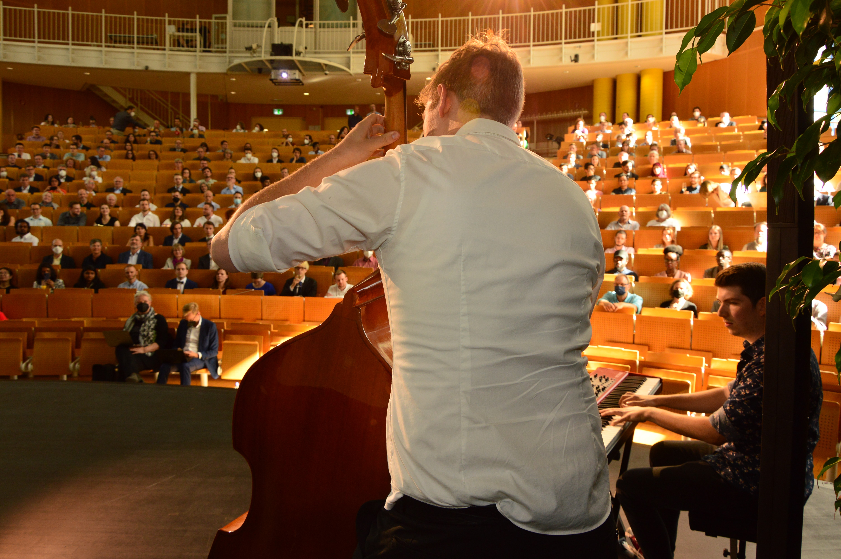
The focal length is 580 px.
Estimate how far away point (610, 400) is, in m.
2.09
